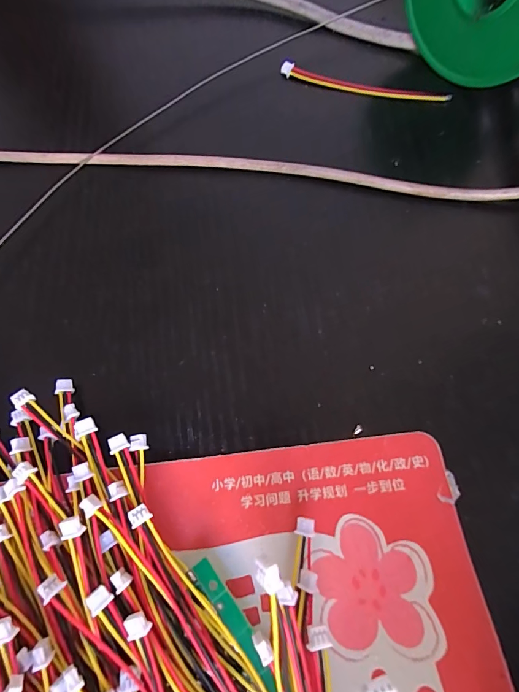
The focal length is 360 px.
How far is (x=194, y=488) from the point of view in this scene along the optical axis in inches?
4.35

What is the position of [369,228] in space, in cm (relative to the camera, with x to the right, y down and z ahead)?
(4.5, -4.9, 14.8)

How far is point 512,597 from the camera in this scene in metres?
0.112

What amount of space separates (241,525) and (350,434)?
44 millimetres

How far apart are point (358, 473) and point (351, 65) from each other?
0.607ft

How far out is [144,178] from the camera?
0.499ft

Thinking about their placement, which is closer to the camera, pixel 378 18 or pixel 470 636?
pixel 470 636

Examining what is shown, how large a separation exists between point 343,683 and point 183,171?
18.0 centimetres

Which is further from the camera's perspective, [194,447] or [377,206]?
[377,206]

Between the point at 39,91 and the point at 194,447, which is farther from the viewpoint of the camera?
the point at 39,91

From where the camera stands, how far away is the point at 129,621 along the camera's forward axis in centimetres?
8.6

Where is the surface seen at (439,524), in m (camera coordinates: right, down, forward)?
(0.052, 0.052, 0.103)

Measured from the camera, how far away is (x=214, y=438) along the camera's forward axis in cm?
11.7

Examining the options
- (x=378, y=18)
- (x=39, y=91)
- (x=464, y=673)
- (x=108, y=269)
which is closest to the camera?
(x=464, y=673)

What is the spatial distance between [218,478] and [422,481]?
0.062 m

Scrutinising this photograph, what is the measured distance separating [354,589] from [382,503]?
0.025 meters

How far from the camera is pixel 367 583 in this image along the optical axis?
100 mm

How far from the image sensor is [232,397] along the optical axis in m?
0.121

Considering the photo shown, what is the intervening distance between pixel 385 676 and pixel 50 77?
43.6 cm

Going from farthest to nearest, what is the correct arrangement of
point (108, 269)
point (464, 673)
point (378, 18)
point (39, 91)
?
point (39, 91) → point (378, 18) → point (108, 269) → point (464, 673)

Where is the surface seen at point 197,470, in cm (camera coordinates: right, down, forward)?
(-1.9, 3.9, 11.3)

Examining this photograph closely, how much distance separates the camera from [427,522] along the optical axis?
0.104 meters

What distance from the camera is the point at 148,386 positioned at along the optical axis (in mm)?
123
